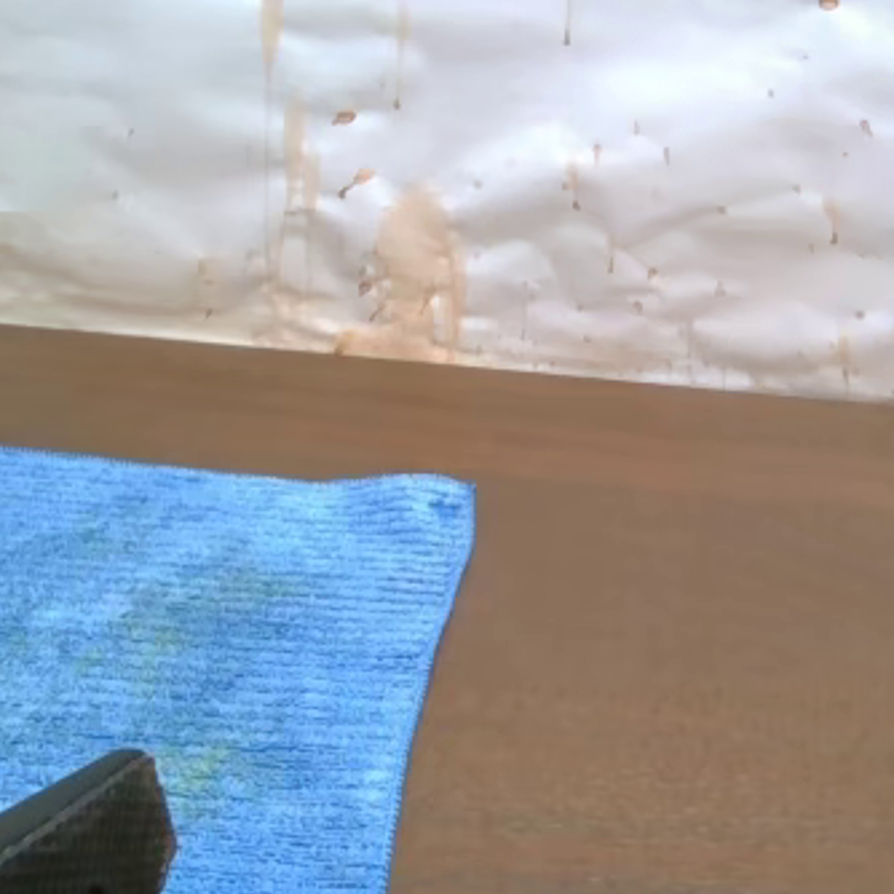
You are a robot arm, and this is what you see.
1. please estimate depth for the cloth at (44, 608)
The distance from the camera to the cloth is 359 mm.
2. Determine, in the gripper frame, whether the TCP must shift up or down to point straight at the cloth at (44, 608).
To aim directly at the cloth at (44, 608), the end effector must shift, in its own frame, down.
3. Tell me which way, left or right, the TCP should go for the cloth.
The lateral correction needed for the cloth is to the left.
